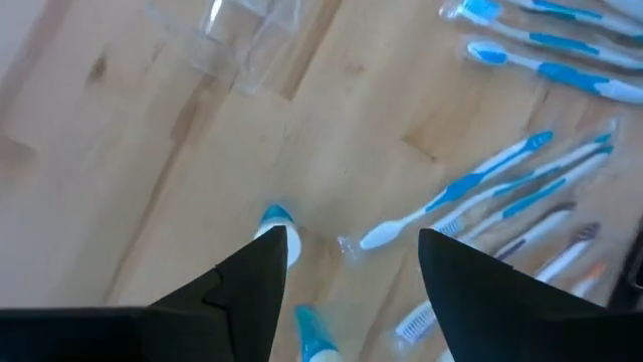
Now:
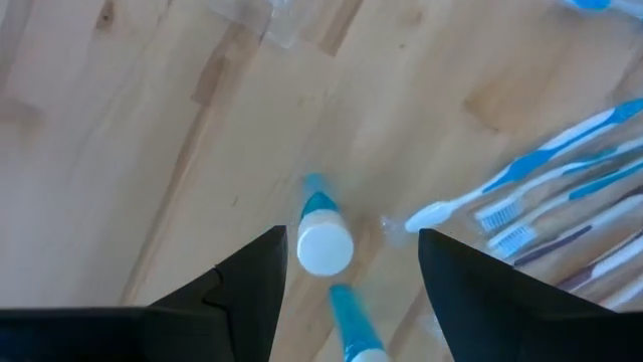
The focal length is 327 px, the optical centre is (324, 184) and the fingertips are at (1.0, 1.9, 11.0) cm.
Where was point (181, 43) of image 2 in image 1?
[161, 90]
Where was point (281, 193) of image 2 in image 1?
[247, 217]
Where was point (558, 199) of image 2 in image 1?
[493, 217]
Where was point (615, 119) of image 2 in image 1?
[529, 147]
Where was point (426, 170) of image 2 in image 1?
[375, 193]
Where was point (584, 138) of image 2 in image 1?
[506, 163]
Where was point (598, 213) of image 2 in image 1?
[528, 228]
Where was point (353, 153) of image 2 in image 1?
[310, 182]
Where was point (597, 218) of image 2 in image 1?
[528, 233]
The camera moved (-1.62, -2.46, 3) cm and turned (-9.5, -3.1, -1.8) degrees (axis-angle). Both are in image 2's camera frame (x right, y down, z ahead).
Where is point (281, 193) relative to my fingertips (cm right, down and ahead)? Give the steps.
Match in image 1: (247, 217)
Lens distortion: small
Corrected for the turn = (247, 217) rotated by (9.5, 3.1, 1.8) degrees = (266, 160)
Parallax in y = 160 - 193 = -33 px
Pixels from centre = 160 - 184 = -24 px
Depth = (focal length * move down - pixels from centre * move ahead) / parallax = (327 * (-2.46) - (-24) * 3) / (-33) = (-804.42 - (-72)) / (-33) = -732.42 / (-33) = 22.2 cm
Right of the camera = (x - centre x) * depth / focal length = (281 - 324) * 22.2 / 327 = -2.9 cm
Down from the camera = (y - centre y) * depth / focal length = (193 - 184) * 22.2 / 327 = 0.6 cm
Offset = (right, down, depth) - fingertips = (-2.9, 0.6, 22.2) - (1.0, 1.9, 11.0) = (-3.9, -1.3, 11.2) cm
Between the fingers? no
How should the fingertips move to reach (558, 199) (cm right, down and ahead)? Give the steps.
Match in image 1: (493, 217)
Lens distortion: small
Corrected for the turn = (493, 217) rotated by (9.5, 3.1, 1.8) degrees = (515, 169)
Parallax in x = 515 - 558 = -43 px
Pixels from centre = 515 - 324 = 191 px
Depth = (focal length * move right - pixels from centre * move ahead) / parallax = (327 * (-1.62) - 191 * 3) / (-43) = (-529.74 - 573) / (-43) = -1102.74 / (-43) = 25.6 cm
Right of the camera ~ 18.6 cm
Down from the camera ~ 1.2 cm
Offset = (right, down, depth) - fingertips = (18.6, 1.2, 25.6) - (1.0, 1.9, 11.0) = (17.6, -0.7, 14.6) cm
Between the fingers? no
